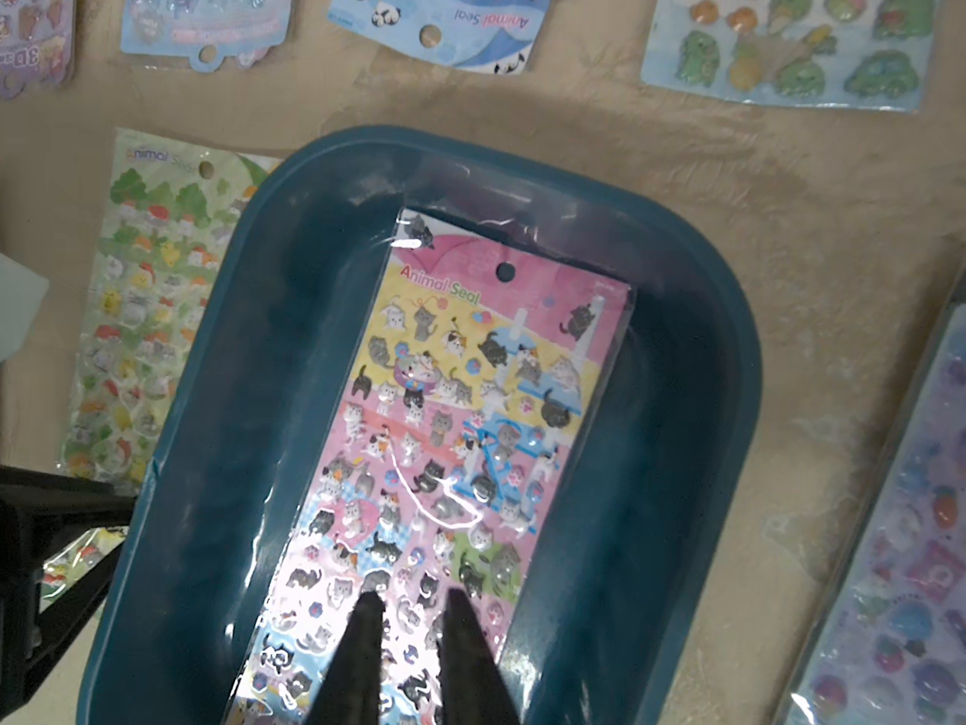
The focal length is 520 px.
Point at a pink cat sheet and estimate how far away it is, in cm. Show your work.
Location: (478, 369)
Edge pixels: (315, 473), (533, 550)
Span in pixels = √((533 - 315)² + (550 - 473)²) = 231 px
True span ≈ 9.5 cm
Depth = focal length · true span / span in pixels = 520 · 9.5 / 231 = 21.4 cm
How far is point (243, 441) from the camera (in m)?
0.209
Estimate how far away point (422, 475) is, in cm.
21.7
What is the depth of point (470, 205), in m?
0.195
